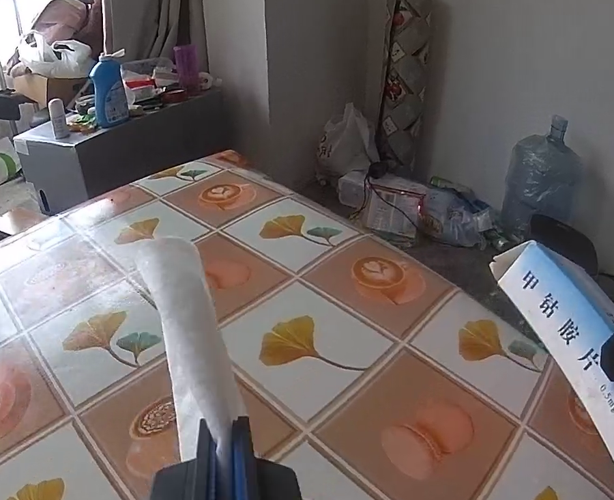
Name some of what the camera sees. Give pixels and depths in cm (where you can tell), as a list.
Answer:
- grey cabinet [135,147]: 102.2 cm
- large water bottle [544,174]
- folded white paper towel [193,324]: 13.1 cm

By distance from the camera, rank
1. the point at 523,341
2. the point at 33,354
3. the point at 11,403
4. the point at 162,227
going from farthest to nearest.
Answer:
the point at 162,227 > the point at 523,341 > the point at 33,354 > the point at 11,403

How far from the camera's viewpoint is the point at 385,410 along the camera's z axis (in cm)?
23.6

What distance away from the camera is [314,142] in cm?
154.4

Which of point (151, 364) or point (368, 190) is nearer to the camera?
point (151, 364)

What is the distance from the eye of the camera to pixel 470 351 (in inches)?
11.05

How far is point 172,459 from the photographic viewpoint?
0.196m

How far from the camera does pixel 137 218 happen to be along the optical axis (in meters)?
0.406

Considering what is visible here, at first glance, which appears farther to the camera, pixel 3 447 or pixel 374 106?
pixel 374 106

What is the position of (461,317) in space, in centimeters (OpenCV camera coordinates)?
(12.2, 4.7, 31.0)

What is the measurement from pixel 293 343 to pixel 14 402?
0.193m

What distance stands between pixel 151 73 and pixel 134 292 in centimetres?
116.9

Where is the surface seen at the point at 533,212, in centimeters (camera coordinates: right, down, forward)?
(76.1, -15.6, 125.7)

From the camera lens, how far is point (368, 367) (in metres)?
0.263

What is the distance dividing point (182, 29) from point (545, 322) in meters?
1.513

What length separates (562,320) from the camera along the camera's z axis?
0.173 m

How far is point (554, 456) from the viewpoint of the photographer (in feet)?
0.689

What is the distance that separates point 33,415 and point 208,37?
1.419 m
